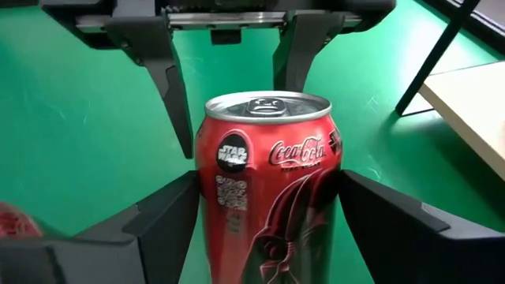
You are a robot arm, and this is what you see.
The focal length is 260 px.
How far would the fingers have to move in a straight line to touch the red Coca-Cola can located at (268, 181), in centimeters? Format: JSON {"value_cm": 2.7}
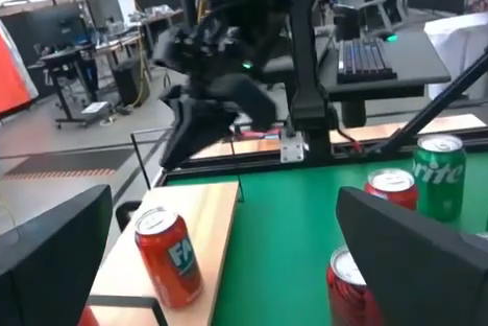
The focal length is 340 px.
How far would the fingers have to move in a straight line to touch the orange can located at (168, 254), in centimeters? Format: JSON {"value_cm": 31.8}
